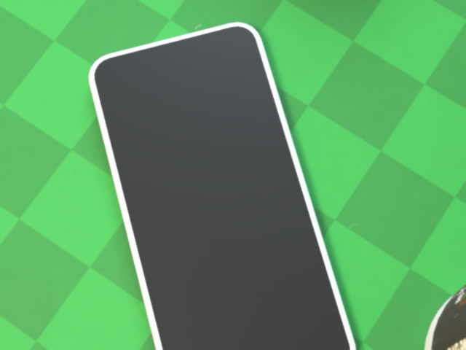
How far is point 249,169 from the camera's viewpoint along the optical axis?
15.62 inches

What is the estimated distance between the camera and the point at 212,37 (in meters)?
0.413

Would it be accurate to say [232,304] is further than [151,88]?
No

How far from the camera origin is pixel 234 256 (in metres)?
0.387

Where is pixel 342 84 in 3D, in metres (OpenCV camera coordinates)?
(0.045, -0.037, 0.416)

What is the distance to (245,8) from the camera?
426 mm

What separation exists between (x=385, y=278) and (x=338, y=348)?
0.035 meters

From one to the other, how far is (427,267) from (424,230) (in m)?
0.015

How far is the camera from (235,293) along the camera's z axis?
0.383 meters

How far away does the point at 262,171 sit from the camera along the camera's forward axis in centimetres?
39.7

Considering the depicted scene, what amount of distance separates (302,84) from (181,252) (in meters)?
0.088

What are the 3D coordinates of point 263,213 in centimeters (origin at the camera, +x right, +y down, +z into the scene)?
(1.2, 1.5, 39.2)

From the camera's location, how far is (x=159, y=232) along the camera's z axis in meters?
0.390

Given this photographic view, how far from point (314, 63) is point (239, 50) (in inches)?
1.27

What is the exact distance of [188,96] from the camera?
40.6cm

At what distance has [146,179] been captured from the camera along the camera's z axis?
0.396 meters

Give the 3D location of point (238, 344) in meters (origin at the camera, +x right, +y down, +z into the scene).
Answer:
(0.002, 0.063, 0.377)

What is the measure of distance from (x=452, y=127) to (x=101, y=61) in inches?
5.72

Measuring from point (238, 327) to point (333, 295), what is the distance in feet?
0.124
